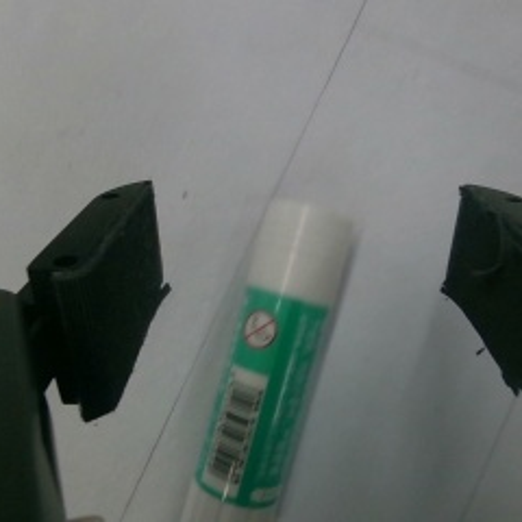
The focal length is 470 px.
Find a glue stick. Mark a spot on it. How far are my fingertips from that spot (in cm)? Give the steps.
Where the fingertips would meet: at (295, 240), depth ≈ 10.8 cm
Glue stick: at (277, 370), depth ≈ 13.1 cm
Forward = object depth − fingertip depth = 13.1 − 10.8 = 2.3 cm
Right of the fingertips ≈ -0.4 cm
Down from the fingertips ≈ 3.5 cm
Distance = √(forward² + right² + down²) = √(2.3² + (-0.4)² + 3.5²) = 4.2 cm
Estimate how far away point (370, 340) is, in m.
0.148
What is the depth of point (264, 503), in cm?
13.3
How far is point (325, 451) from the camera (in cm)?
14.7
